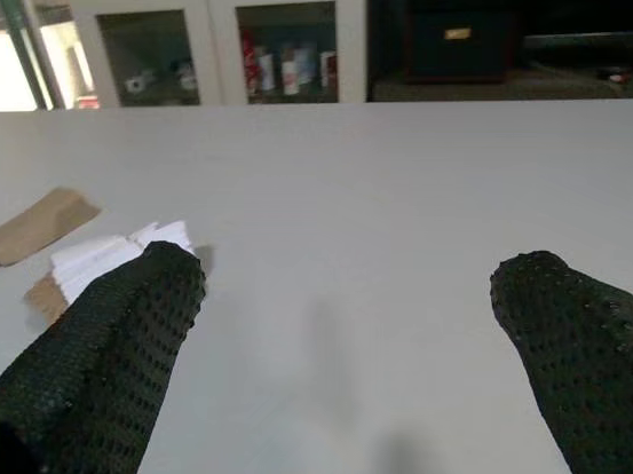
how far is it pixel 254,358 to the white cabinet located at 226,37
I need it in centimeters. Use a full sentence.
Pixel 254,358 and the white cabinet located at 226,37 are 94.2 cm apart.
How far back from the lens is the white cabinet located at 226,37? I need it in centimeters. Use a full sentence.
The white cabinet located at 226,37 appears at a camera distance of 101.6 cm.
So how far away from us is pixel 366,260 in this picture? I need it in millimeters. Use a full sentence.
Pixel 366,260 has a depth from the camera of 309 mm.
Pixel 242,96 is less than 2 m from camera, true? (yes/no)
yes
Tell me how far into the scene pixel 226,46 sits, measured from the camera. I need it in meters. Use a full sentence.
Looking through the camera, pixel 226,46 is about 1.027 m away.
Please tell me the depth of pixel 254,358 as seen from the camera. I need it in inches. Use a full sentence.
Pixel 254,358 is at a depth of 9.6 in.
